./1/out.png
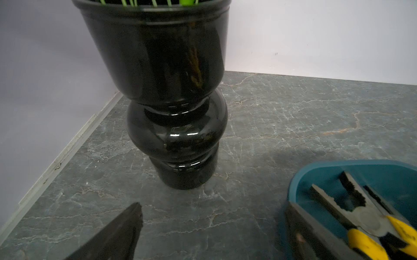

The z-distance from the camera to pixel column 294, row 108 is 30.4 cm.
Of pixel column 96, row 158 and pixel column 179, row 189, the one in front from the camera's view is pixel column 179, row 189.
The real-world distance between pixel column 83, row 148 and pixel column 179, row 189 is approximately 17.5 cm.
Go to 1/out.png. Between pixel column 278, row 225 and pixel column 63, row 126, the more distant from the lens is pixel column 63, row 126.
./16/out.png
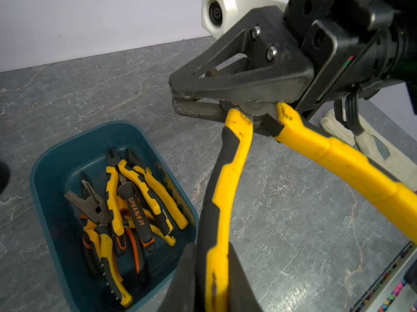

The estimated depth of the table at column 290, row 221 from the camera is 33.0 cm.
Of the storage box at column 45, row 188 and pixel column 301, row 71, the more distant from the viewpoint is the storage box at column 45, row 188.
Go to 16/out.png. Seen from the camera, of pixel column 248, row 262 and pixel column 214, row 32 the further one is pixel column 248, row 262.
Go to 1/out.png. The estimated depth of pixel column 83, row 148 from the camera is 23.5 cm.
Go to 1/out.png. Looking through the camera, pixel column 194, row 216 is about 17.4 cm away.
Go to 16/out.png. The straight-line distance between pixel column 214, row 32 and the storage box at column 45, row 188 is 29.4 cm.
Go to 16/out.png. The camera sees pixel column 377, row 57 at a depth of 11.4 cm.
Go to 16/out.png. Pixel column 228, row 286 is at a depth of 6.5 cm.
